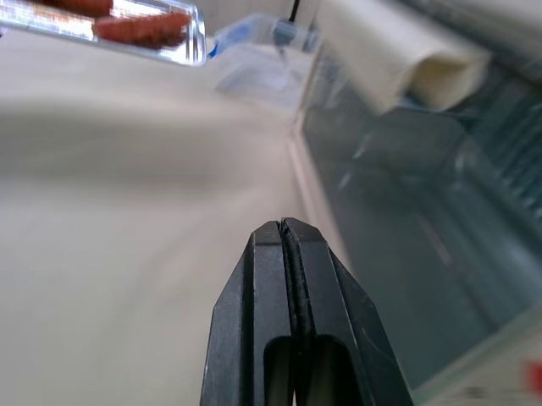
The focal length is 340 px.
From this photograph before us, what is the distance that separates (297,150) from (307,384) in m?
0.296

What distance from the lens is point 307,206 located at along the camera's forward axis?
294mm

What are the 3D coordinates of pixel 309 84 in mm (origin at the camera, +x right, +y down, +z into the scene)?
(41, -115, 322)

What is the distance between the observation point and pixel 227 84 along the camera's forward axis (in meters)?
0.474

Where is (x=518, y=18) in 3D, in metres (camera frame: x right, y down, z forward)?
(0.086, -0.063, 0.113)

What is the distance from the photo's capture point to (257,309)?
6.0 cm

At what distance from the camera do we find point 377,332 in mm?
60

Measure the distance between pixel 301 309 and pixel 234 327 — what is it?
1.3 cm

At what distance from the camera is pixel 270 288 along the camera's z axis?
0.064 metres

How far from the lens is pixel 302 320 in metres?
0.061

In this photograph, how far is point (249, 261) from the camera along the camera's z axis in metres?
0.072

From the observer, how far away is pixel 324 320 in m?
0.060

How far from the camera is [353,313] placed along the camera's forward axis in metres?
0.062

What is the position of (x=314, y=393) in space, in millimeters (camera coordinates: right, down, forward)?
(9, 35, 61)
